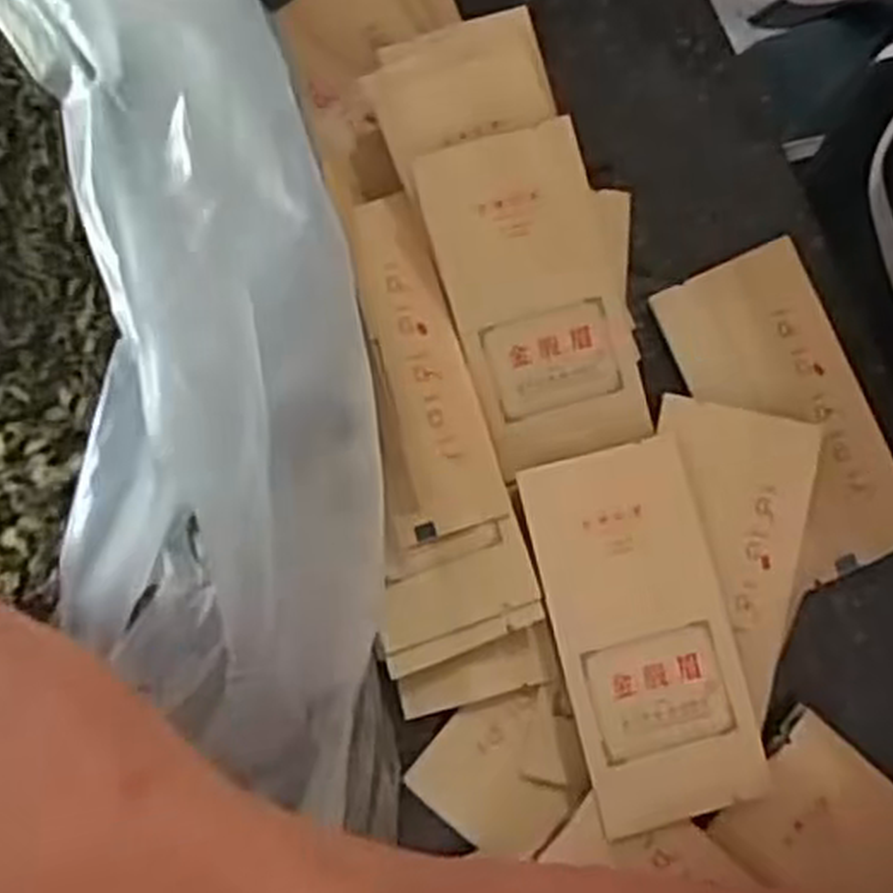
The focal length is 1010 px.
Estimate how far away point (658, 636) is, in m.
0.306
